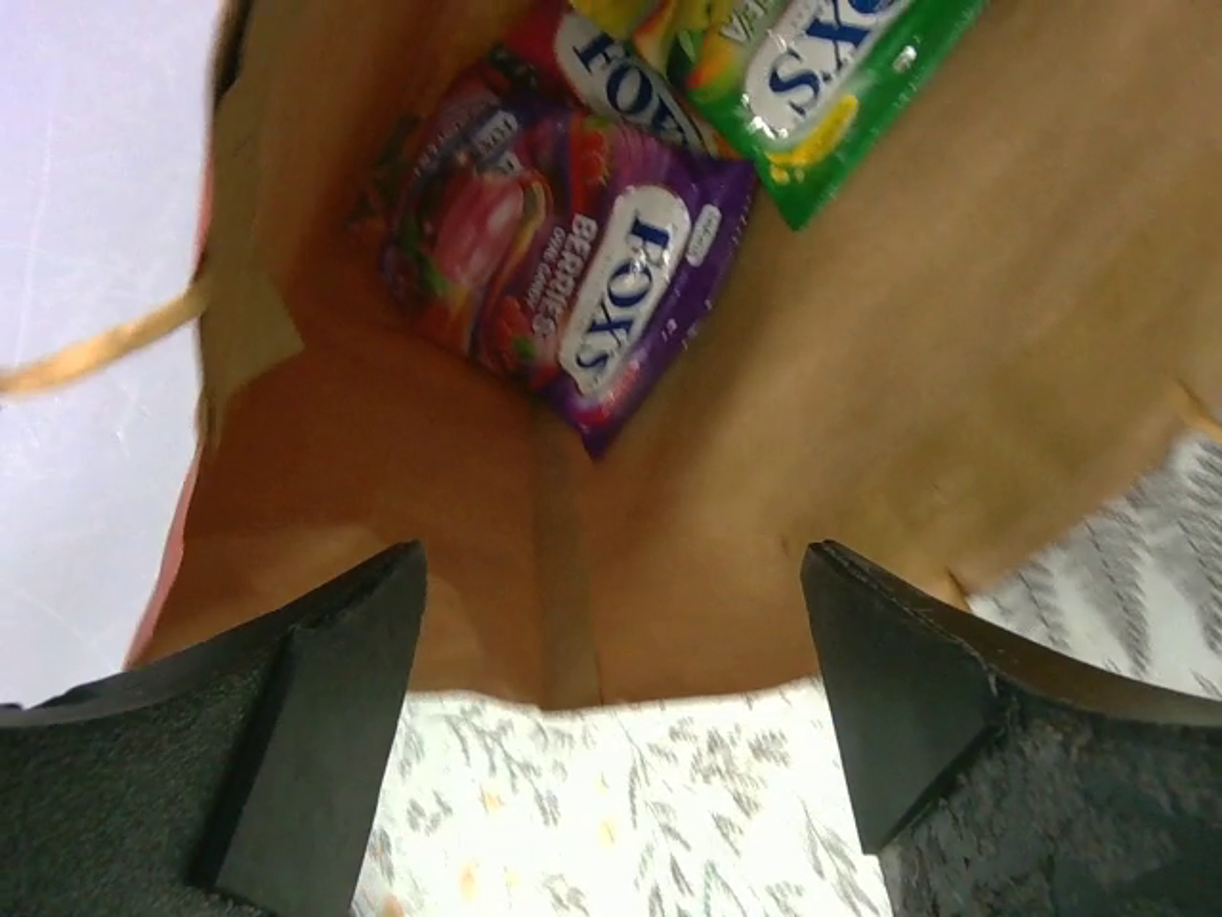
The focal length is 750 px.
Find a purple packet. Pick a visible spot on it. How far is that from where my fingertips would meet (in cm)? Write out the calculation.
Where the fingertips would meet: at (614, 561), depth: about 14.9 cm
Purple packet: at (562, 247), depth: about 32.4 cm
Forward = object depth - fingertip depth = 32.4 - 14.9 = 17.5 cm
Right of the fingertips: about -2.3 cm
Down from the fingertips: about -11.4 cm
Straight-line distance = sqrt(forward^2 + right^2 + down^2) = sqrt(17.5^2 + (-2.3)^2 + (-11.4)^2) = 21.0 cm
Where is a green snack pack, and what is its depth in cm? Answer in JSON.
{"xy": [799, 81], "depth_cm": 26.7}
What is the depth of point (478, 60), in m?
0.335
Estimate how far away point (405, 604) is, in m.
0.135
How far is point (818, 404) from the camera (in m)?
0.262
